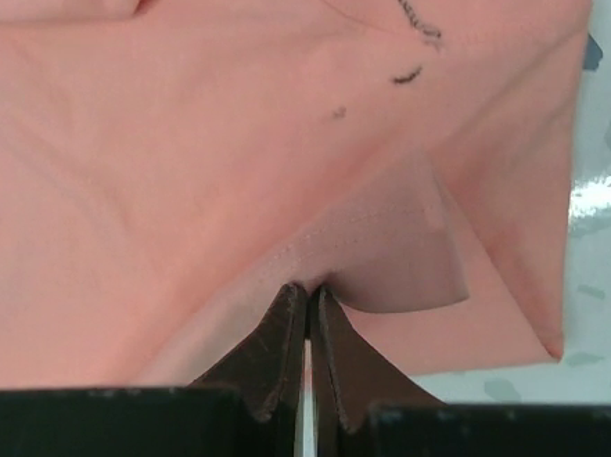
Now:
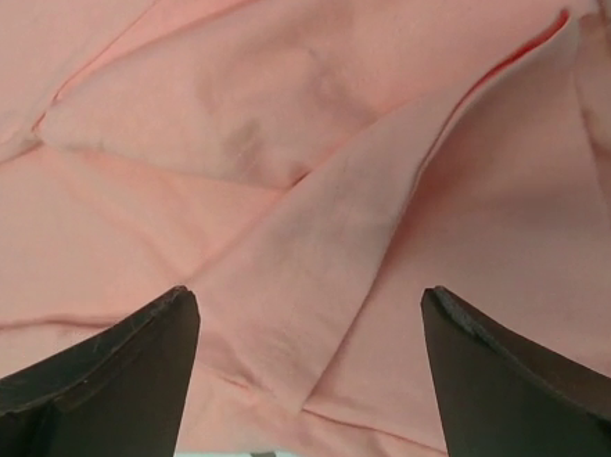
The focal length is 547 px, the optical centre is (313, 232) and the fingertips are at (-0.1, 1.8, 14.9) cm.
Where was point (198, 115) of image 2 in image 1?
out of view
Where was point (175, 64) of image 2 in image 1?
out of view
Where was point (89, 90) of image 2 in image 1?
out of view
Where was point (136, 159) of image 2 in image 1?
out of view
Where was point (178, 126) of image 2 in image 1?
out of view
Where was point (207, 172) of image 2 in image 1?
[50, 8]
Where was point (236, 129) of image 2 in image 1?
out of view
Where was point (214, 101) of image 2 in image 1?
out of view
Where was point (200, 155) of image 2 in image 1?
out of view
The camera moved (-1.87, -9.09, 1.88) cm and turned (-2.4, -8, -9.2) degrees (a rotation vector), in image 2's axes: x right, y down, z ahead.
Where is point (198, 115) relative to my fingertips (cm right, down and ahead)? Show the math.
Same point in image 1: out of view, so can't triangulate
Depth: about 19.7 cm
Right of the camera = (x - centre x) * depth / focal length = (198 - 313) * 19.7 / 547 = -4.1 cm
Down from the camera = (y - centre y) * depth / focal length = (115 - 232) * 19.7 / 547 = -4.2 cm
Offset = (right, down, depth) - fingertips = (-4.1, -4.2, 19.7) - (-0.1, 1.8, 14.9) = (-4.0, -6.0, 4.8) cm
If I closed now, would that point be between the fingertips? no
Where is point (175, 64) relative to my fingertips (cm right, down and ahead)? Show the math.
Same point in image 1: out of view, so can't triangulate
Depth: about 19.9 cm
Right of the camera = (x - centre x) * depth / focal length = (175 - 313) * 19.9 / 547 = -5.0 cm
Down from the camera = (y - centre y) * depth / focal length = (64 - 232) * 19.9 / 547 = -6.1 cm
Offset = (right, down, depth) - fingertips = (-5.0, -6.1, 19.9) - (-0.1, 1.8, 14.9) = (-4.9, -7.9, 5.0) cm
If I closed now, would that point be between the fingertips? no
